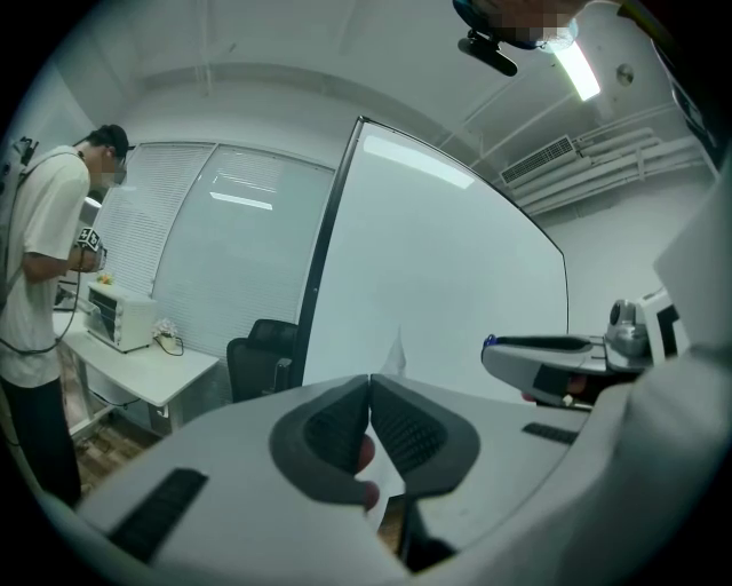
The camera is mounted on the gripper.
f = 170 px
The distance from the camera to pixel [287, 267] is 110.1 cm.
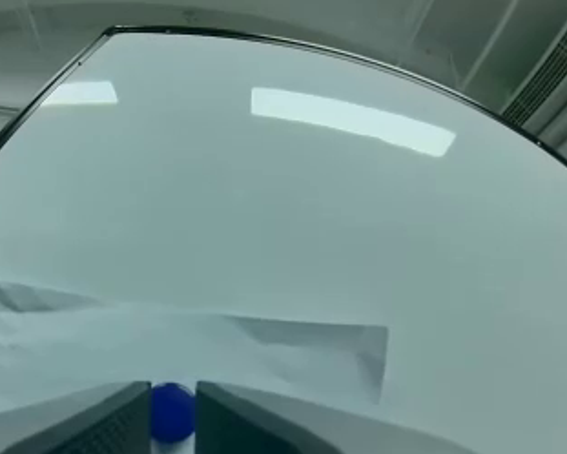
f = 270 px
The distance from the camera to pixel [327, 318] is 15.8 cm.
